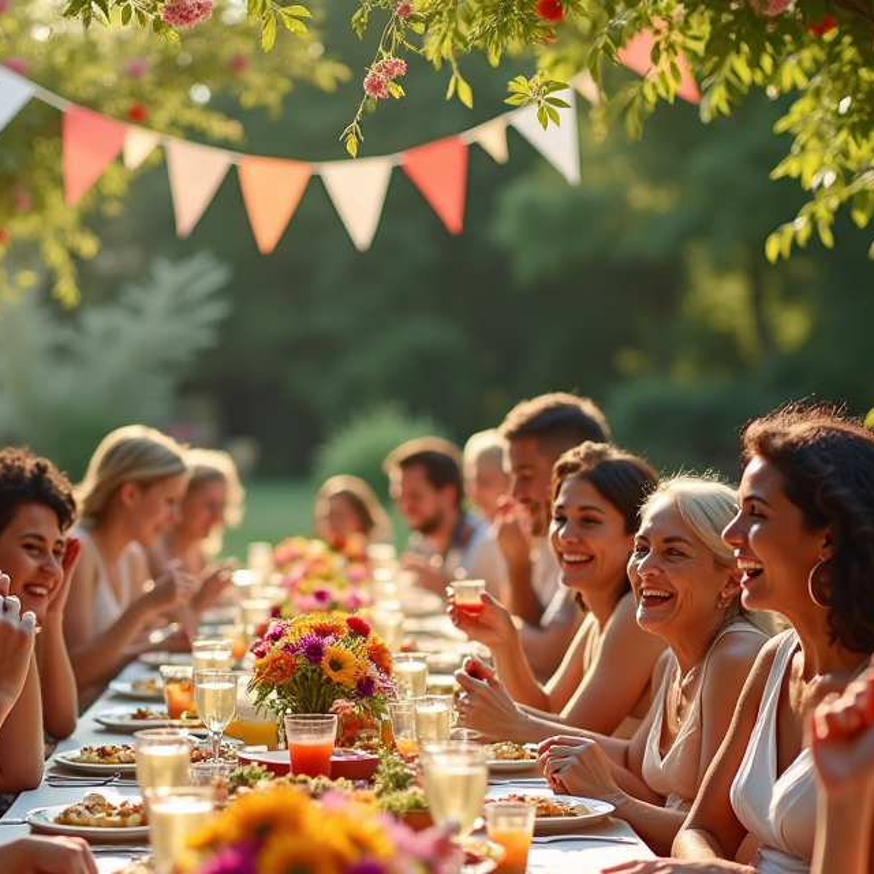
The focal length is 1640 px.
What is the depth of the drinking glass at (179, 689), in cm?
394.7
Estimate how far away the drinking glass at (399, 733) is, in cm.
311.3
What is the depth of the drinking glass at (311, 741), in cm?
290.0
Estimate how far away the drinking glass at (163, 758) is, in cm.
242.4
